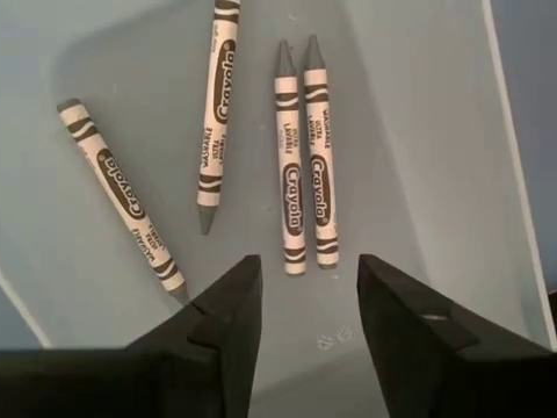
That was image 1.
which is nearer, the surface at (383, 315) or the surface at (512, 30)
surface at (383, 315)

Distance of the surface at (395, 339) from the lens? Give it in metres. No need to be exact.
0.08

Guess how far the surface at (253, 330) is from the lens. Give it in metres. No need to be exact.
0.08

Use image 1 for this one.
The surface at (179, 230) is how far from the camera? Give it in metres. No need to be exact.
0.16

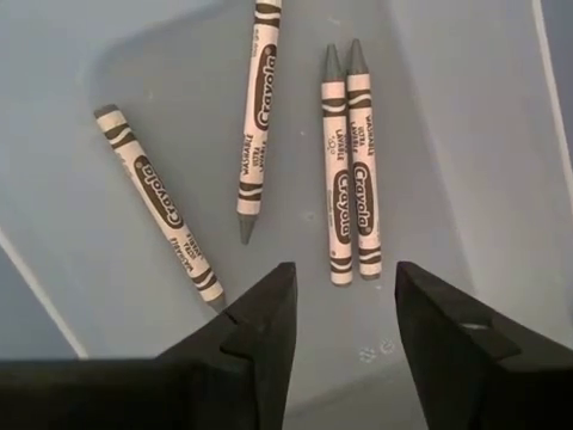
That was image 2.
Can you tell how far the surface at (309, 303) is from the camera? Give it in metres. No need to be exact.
0.17

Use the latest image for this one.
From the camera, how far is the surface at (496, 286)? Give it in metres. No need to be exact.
0.17

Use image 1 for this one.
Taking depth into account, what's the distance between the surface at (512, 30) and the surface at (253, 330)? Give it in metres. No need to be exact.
0.16

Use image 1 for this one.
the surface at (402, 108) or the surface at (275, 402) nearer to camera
surface at (402, 108)

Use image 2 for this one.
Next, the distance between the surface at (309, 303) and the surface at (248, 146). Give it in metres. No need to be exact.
0.07

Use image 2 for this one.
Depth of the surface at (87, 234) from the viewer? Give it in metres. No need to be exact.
0.16

